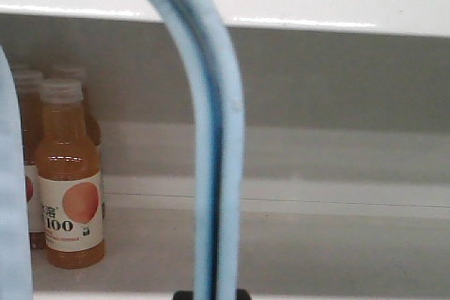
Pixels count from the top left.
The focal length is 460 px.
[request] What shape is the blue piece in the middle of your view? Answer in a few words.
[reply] A long strip, curved at the top
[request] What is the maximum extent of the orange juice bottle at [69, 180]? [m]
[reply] 0.206 meters
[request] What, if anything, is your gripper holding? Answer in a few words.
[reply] Nothing visible
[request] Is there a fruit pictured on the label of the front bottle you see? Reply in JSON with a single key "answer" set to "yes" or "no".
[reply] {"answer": "yes"}
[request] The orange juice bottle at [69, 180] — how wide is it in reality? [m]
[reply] 0.063 meters
